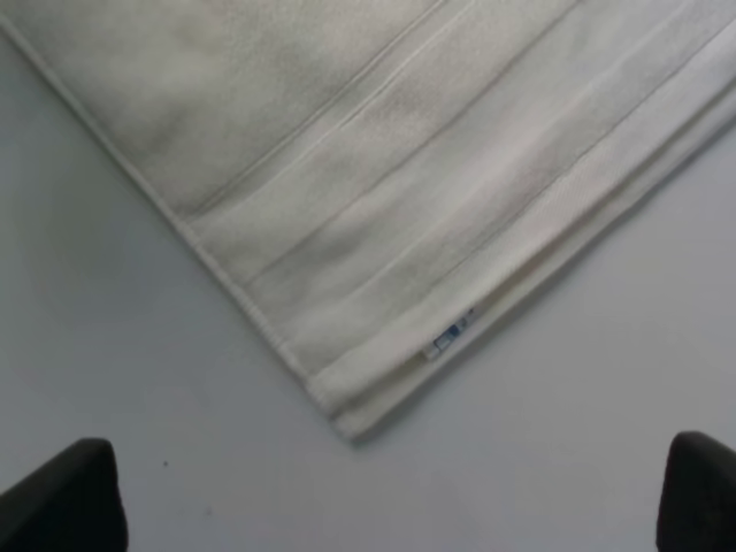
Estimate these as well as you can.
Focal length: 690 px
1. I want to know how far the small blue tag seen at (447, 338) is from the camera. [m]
approx. 0.285 meters
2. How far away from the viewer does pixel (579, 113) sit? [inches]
approx. 11.3 inches
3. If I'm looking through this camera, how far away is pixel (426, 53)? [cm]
approx. 29.2 centimeters
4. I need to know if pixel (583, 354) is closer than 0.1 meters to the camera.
no
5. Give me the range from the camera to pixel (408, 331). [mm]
approx. 284 millimeters
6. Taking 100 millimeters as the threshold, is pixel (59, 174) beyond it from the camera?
yes
